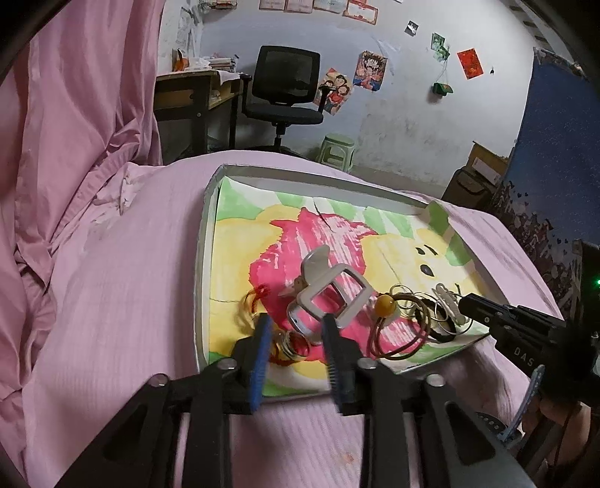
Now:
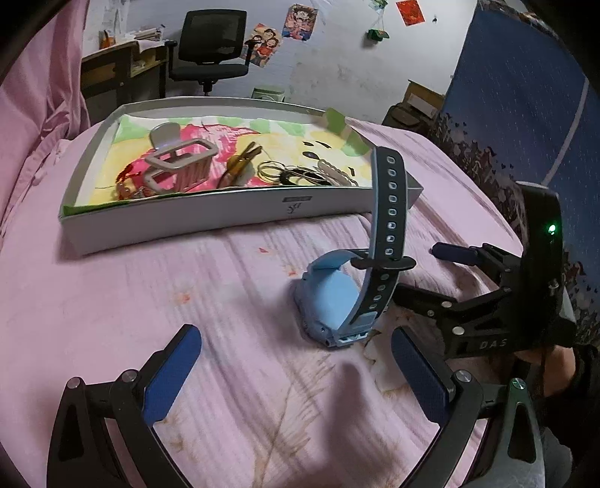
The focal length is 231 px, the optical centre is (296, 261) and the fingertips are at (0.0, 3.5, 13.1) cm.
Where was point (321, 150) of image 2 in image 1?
[431, 260]
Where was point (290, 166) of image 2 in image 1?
[418, 294]
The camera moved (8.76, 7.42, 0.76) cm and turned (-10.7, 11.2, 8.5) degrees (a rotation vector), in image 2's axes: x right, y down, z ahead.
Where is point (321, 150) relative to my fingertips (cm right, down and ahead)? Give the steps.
Match in image 1: (431, 260)
Lens distortion: too large to triangulate
Depth by eye ≈ 29.0 cm
Right of the camera ≈ 3.4 cm
Down from the camera ≈ -15.2 cm
From the fingertips = (right, down, depth) - fingertips = (3.4, -15.2, 29.0) - (0.0, 3.5, 13.1) = (3.4, -18.7, 15.9) cm
Between the fingers? no
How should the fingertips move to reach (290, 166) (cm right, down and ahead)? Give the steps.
Match in image 1: (418, 294)
Lens distortion: too large to triangulate
Depth by eye ≈ 23.2 cm
Right of the camera ≈ -0.6 cm
Down from the camera ≈ -10.1 cm
From the fingertips = (right, down, depth) - fingertips = (-0.6, -10.1, 23.2) - (0.0, 3.5, 13.1) = (-0.6, -13.6, 10.1) cm
Between the fingers? no
